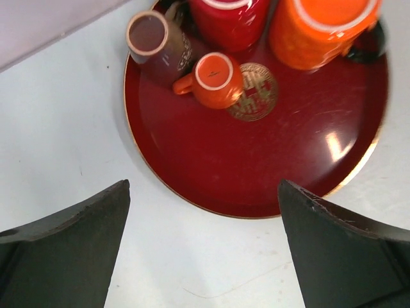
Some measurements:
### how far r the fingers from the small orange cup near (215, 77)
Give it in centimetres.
14.5 centimetres.

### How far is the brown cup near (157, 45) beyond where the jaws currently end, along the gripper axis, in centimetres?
14.3 centimetres.

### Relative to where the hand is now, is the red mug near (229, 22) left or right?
Right.

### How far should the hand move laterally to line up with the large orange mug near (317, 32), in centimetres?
Right by 10.0 centimetres.

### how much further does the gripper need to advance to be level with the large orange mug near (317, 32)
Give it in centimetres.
13.7 centimetres.

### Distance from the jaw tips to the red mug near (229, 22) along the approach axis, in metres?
0.162 metres.

